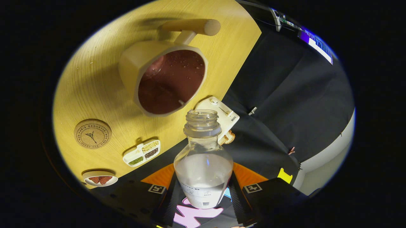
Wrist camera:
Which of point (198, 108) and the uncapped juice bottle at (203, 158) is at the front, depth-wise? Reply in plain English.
I'd say the uncapped juice bottle at (203, 158).
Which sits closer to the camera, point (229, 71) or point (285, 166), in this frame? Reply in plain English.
Point (229, 71) sits closer.
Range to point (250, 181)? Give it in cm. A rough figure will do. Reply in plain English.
I'd estimate 8 cm.
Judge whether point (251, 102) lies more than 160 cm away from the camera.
nope
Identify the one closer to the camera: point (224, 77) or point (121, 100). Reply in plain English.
Point (121, 100) is the nearer one.
